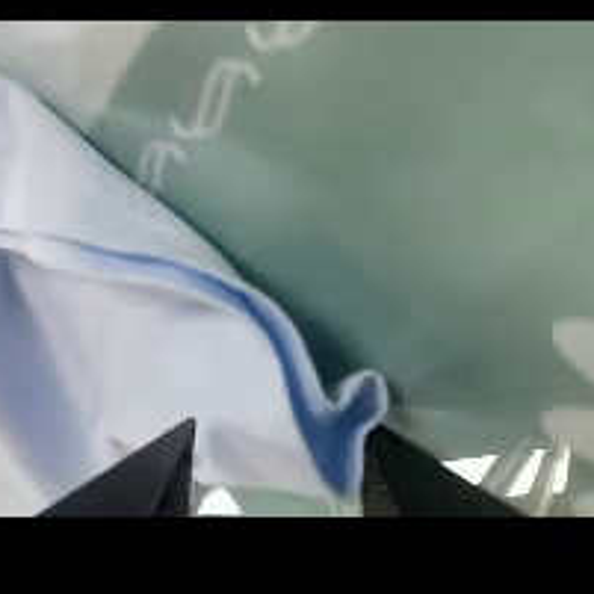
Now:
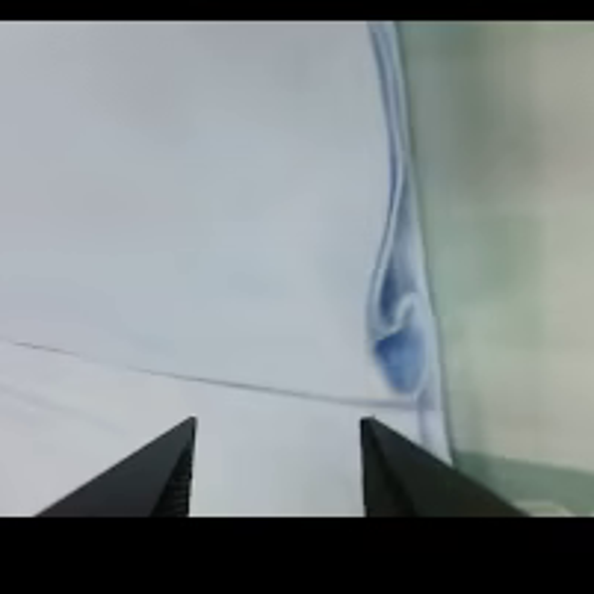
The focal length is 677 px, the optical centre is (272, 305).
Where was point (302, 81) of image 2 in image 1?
out of view
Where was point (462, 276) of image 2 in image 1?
out of view
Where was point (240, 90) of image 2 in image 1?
out of view
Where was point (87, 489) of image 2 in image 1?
on the gripper
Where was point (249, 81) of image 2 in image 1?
out of view
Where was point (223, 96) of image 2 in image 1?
out of view
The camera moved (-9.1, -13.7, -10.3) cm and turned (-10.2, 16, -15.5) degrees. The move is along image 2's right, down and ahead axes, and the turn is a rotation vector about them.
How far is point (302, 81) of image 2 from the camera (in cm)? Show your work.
In image 1: out of view, so can't triangulate
Depth by eye ≈ 19.8 cm
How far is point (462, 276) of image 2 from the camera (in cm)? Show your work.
In image 1: out of view, so can't triangulate
Depth by eye ≈ 20.5 cm
